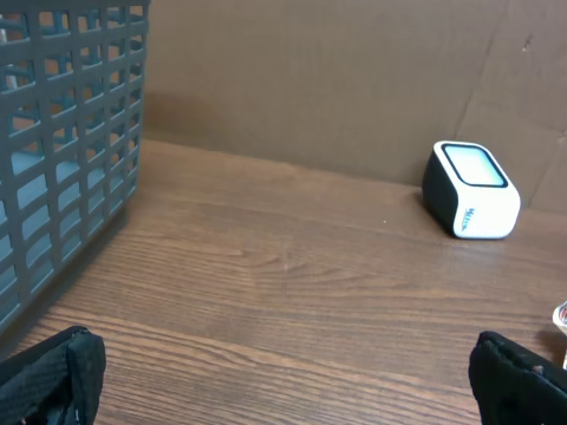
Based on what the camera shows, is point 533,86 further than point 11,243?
Yes

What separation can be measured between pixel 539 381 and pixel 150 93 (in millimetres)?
645

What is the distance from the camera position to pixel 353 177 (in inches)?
23.98

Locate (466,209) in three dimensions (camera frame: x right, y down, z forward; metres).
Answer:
(0.221, -0.004, 0.464)

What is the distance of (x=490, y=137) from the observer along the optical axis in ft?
1.847

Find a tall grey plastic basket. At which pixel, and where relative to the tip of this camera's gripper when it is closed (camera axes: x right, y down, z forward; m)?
(10, 177), offset (-0.148, -0.053, 0.112)

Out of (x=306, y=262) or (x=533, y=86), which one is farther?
(x=533, y=86)

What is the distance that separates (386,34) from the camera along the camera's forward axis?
52.2cm

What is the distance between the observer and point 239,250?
40.6cm

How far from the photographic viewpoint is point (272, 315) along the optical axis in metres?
0.331

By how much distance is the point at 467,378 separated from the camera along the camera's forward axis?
300 millimetres

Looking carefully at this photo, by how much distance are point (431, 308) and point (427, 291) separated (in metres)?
0.026

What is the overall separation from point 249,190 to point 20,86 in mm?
336

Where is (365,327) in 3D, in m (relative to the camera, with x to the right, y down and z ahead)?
(0.071, 0.100, 0.333)

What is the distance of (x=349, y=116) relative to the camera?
1.911 feet

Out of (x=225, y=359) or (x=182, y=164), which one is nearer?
(x=225, y=359)

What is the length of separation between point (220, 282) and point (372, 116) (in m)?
0.359

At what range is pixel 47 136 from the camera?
23.1cm
